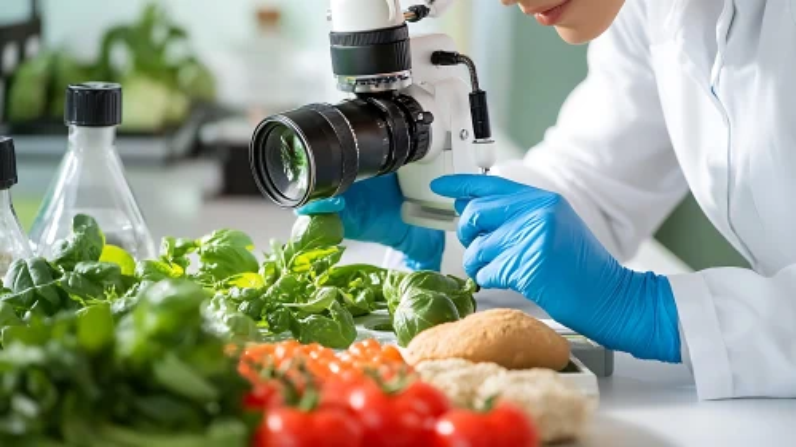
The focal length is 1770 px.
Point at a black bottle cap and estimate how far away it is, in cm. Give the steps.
Location: (93, 104)
Opposite edges: (66, 107), (120, 102)
Size in the image = sqrt((120 - 66)**2 + (107 - 102)**2) = 54 px
Actual size ~ 3.9 cm
Depth = focal length * actual size / size in the image = 1770 * 3.9 / 54 = 127.8 cm
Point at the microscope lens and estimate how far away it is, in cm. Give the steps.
Location: (335, 147)
Opposite edges: (252, 170), (428, 122)
Size in the image = sqrt((428 - 252)**2 + (170 - 122)**2) = 182 px
Actual size ~ 13.0 cm
Depth = focal length * actual size / size in the image = 1770 * 13.0 / 182 = 126.4 cm
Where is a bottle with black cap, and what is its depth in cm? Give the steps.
Location: (93, 178)
Opposite edges: (90, 83), (106, 245)
Size in the image = sqrt((106 - 90)**2 + (245 - 83)**2) = 163 px
Actual size ~ 12.2 cm
Depth = focal length * actual size / size in the image = 1770 * 12.2 / 163 = 132.5 cm
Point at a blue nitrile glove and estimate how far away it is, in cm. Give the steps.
Location: (559, 265)
Opposite edges: (437, 179), (677, 348)
Size in the image = sqrt((677 - 437)**2 + (348 - 179)**2) = 294 px
Actual size ~ 20.8 cm
Depth = focal length * actual size / size in the image = 1770 * 20.8 / 294 = 125.2 cm
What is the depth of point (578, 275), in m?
1.250
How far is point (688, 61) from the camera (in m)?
1.389
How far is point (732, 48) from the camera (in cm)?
133.5
